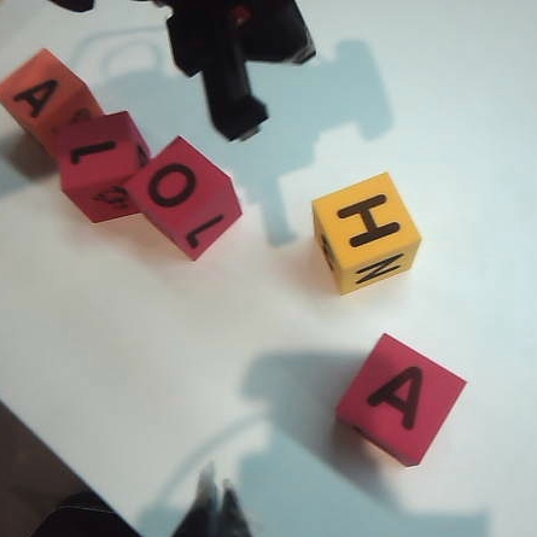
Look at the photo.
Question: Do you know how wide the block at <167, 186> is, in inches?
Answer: 2.6 inches

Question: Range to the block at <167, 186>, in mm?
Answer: 350 millimeters

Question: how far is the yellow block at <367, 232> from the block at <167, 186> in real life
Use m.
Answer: 0.130 meters

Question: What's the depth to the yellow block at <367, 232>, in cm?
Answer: 32.5 centimeters

